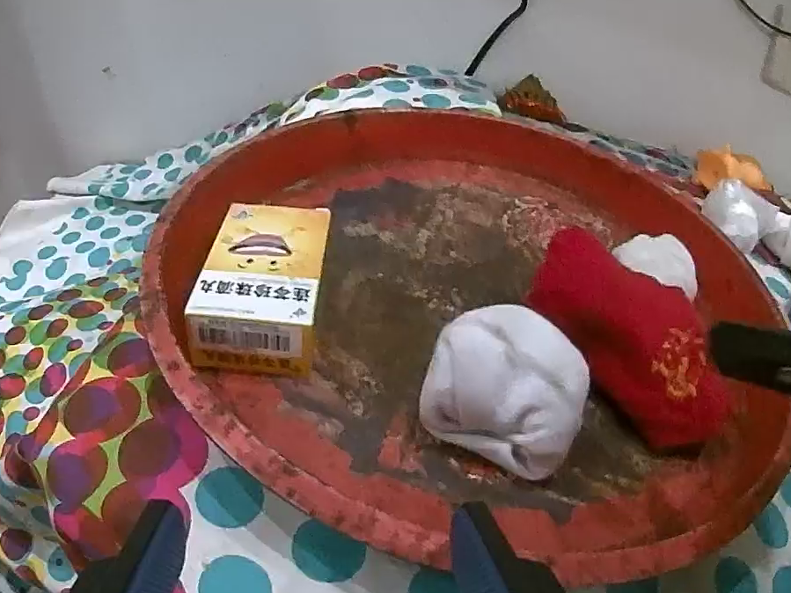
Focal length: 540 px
Question: If the red sock stays put, which way does the yellow box at <260, 289> go to reach it, right or left?
Answer: right

Question: The spot occupied by the red sock at <633, 338> is where the worn red tray at <238, 426> needs to end up; what move in the camera's left/right, up/down and forward/back directions gets it there?
Answer: right: 6.0 inches; up: 1.1 inches; forward: 1.3 inches

Question: Is the yellow box at <260, 289> over 1.5 inches wide? Write 1 for yes and 0 for no.
Answer: 1

Question: Compared to the yellow box at <260, 289>, is the worn red tray at <238, 426> down or up on screen?
Answer: down

